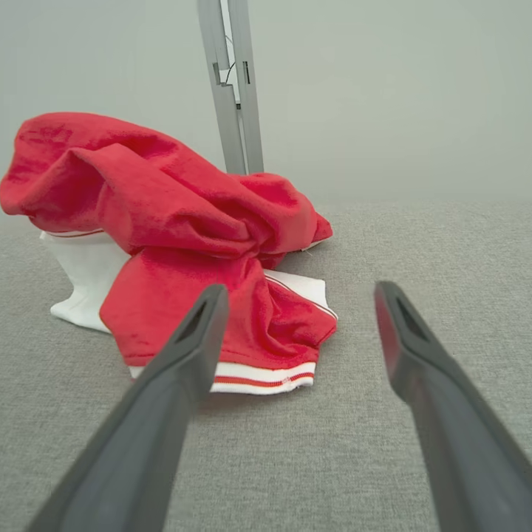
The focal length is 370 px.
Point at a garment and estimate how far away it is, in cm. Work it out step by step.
Location: (184, 236)
Opposite edges: (127, 365), (203, 158)
Span in the image = √((203 - 127)² + (365 - 158)²) = 221 px
Physical span ≈ 12.4 cm
Distance = focal length · physical span / span in the image = 370 · 12.4 / 221 = 20.8 cm
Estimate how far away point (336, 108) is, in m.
0.649
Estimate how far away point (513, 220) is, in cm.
38.5
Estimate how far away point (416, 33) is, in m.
0.575
